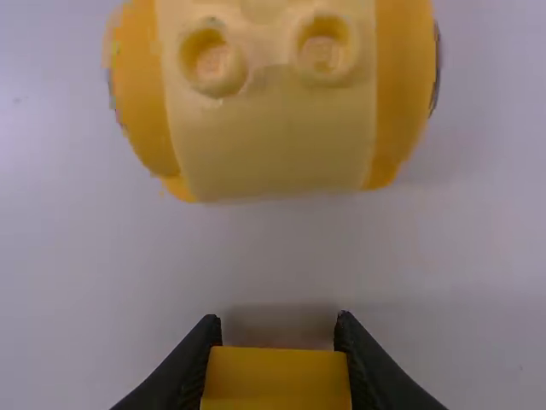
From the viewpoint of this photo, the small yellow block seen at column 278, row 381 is 0.073 m away.
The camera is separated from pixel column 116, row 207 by 0.093 m.
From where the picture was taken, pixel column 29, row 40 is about 0.085 m away.
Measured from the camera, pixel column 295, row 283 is 0.095 m away.
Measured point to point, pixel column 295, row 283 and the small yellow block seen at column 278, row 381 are 0.028 m apart.
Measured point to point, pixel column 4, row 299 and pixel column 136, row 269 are 0.043 m apart.
